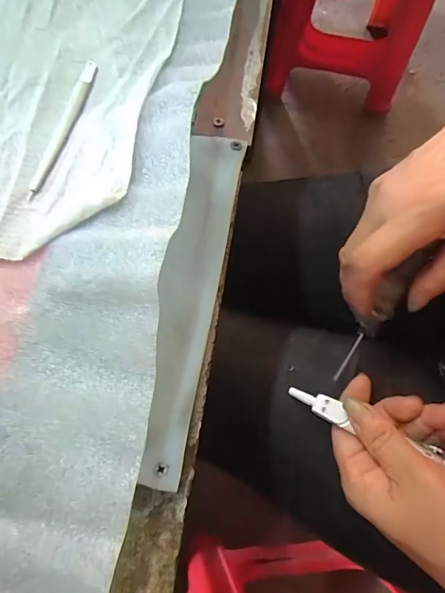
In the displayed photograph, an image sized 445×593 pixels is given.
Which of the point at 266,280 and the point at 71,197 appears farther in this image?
the point at 266,280

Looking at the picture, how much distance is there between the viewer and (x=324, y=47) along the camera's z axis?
3.205ft

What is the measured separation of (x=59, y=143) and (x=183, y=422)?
0.613 feet

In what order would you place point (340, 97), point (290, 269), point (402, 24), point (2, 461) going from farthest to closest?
point (340, 97) > point (402, 24) > point (290, 269) > point (2, 461)

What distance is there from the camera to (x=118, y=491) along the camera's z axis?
169 millimetres

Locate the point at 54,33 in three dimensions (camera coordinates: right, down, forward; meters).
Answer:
(-0.118, -0.184, 0.275)

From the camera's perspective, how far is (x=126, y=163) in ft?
0.736

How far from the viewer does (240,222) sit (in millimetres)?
347

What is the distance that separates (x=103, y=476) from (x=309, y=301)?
0.244 m

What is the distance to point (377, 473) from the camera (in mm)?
236

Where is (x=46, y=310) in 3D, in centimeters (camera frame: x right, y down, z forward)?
(-9.0, 0.7, 20.1)

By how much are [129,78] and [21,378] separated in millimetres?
203

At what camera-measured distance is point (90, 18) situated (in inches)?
11.09

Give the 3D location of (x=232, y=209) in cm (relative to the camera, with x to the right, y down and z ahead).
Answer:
(0.6, -5.3, 23.9)

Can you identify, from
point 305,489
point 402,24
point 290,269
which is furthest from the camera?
point 402,24

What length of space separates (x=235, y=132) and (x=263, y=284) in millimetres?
147

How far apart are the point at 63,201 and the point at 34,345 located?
0.272 ft

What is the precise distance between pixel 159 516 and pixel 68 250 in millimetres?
138

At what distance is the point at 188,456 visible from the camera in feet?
0.634

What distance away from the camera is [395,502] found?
0.708 ft

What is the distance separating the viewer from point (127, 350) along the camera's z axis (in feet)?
0.609

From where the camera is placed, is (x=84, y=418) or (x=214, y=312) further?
(x=214, y=312)

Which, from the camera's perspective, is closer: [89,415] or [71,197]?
[89,415]
